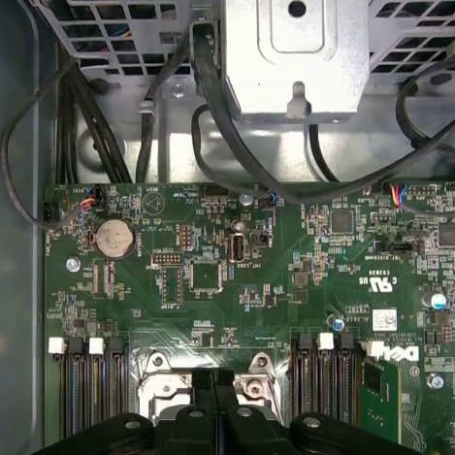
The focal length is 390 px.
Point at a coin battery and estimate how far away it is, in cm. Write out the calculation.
Pixel: (113, 236)
Opposite edges: (102, 222), (127, 255)
Apparent size = √((127 - 102)² + (255 - 222)²) = 41 px
Physical size ≈ 2.2 cm
Distance = focal length · physical size / apparent size = 390 · 2.2 / 41 = 20.9 cm
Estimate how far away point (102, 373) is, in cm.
20.4
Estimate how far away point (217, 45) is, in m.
0.144
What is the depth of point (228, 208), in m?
0.210
